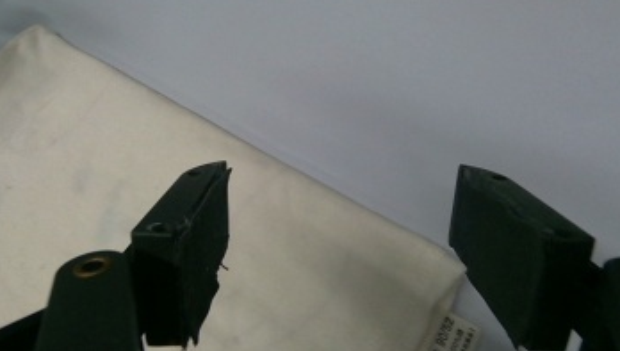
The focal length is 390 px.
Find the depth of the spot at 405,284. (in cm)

~13.4 centimeters

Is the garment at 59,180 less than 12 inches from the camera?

Yes

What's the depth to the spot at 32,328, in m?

~0.060 meters

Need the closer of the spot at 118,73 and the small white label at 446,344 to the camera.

The small white label at 446,344

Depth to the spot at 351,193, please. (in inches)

~6.1 inches

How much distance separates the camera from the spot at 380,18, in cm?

~19.9 centimeters

